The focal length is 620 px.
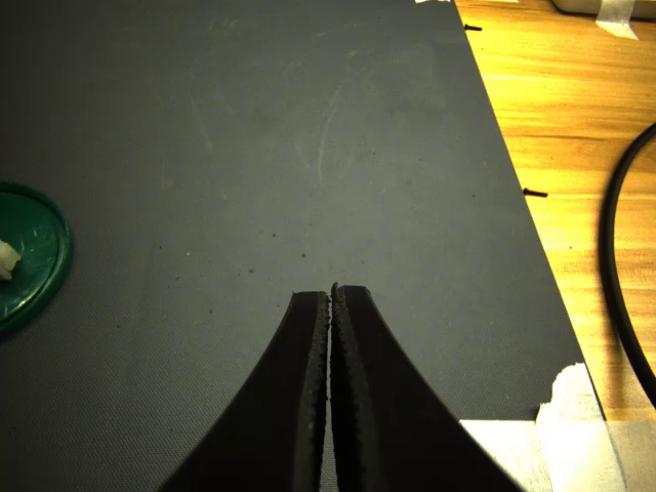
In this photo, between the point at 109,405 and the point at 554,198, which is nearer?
the point at 109,405

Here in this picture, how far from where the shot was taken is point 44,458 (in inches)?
8.43

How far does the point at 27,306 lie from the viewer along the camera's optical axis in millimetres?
240

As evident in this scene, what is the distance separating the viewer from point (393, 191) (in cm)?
29.6

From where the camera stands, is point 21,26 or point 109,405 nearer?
point 109,405

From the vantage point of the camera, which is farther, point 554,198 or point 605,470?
point 554,198

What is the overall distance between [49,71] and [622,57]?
32.4 centimetres

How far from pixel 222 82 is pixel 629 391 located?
0.242 metres

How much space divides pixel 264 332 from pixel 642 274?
0.558 ft

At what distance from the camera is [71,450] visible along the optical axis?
0.217 metres

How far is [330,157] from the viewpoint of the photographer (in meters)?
0.307

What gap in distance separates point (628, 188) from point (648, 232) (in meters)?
0.027

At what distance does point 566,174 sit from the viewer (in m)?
0.314

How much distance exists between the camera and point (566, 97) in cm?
34.8

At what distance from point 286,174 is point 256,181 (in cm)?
1.5

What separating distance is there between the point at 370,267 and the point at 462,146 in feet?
0.300

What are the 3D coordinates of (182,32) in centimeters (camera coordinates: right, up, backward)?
(-8.2, 12.0, -35.4)

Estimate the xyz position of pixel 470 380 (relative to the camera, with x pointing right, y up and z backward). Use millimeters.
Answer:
(55, -52, -242)

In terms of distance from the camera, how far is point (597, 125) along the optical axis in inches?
13.24

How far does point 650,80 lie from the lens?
363 mm

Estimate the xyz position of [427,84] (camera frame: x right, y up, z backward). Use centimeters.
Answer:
(5.5, 8.9, -34.4)
